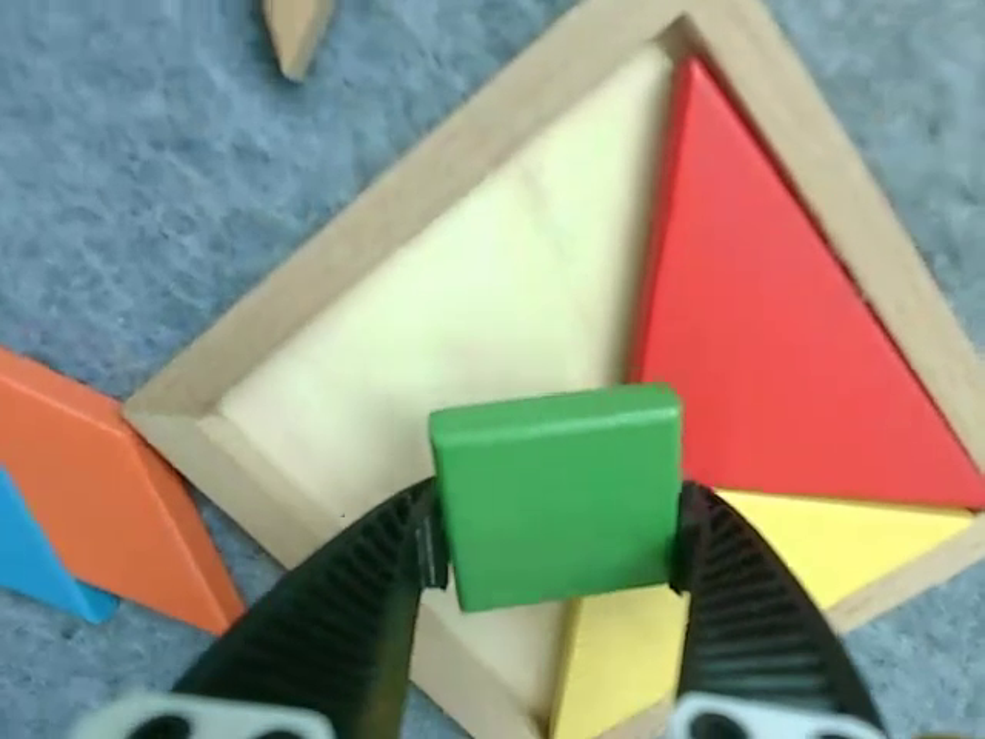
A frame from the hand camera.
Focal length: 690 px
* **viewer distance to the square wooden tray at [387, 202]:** 106 mm
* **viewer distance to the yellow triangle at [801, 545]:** 125 mm
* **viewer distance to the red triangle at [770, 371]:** 113 mm
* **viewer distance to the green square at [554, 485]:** 100 mm
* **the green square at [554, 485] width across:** 41 mm
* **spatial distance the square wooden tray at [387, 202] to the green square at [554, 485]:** 50 mm
